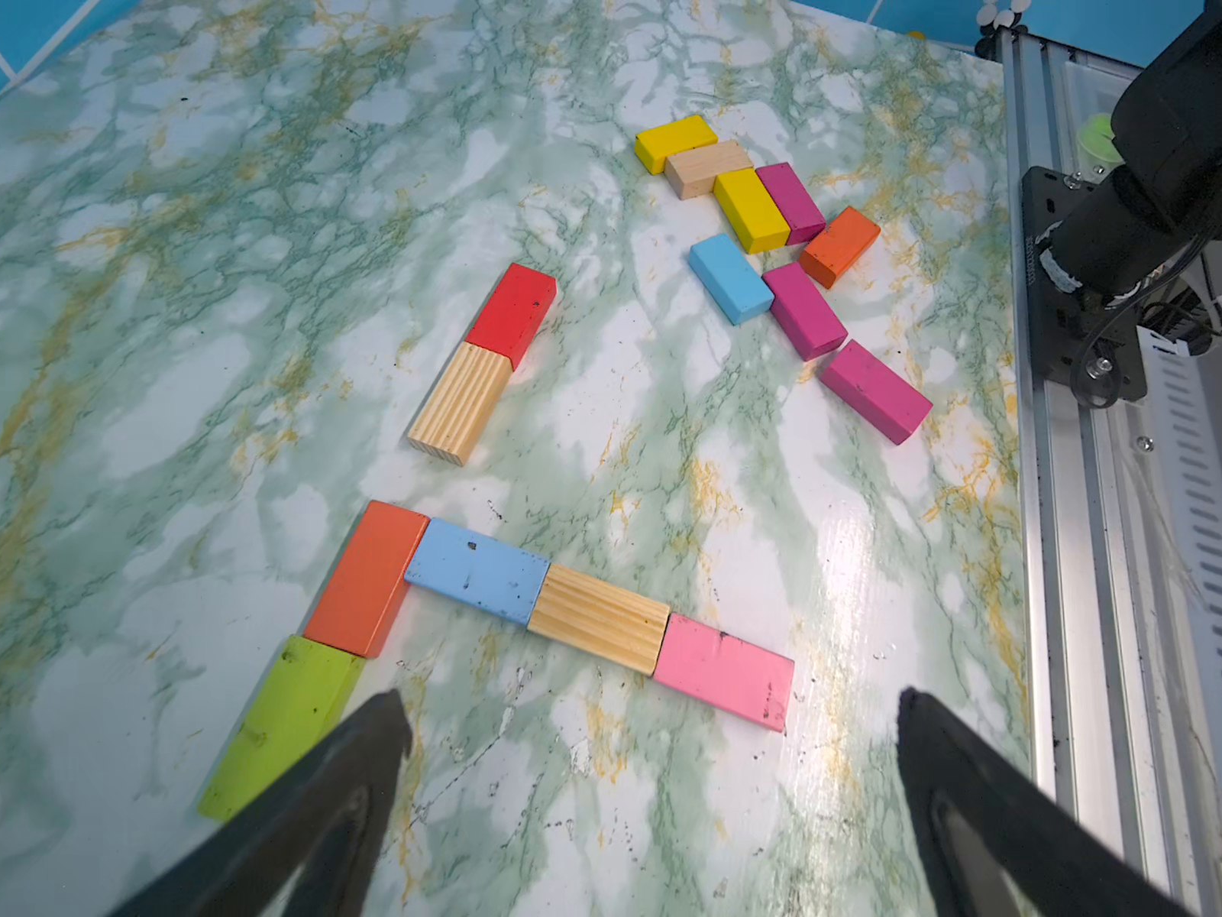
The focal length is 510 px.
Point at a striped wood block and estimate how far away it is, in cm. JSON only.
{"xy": [599, 619], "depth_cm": 23.3}
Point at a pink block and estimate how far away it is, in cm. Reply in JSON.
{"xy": [725, 669], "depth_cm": 22.9}
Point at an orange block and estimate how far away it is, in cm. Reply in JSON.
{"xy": [368, 577], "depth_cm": 22.9}
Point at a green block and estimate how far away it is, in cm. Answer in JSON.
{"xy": [280, 727], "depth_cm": 20.2}
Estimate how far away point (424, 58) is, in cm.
41.3
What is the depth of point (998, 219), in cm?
40.3
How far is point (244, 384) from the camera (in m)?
0.278
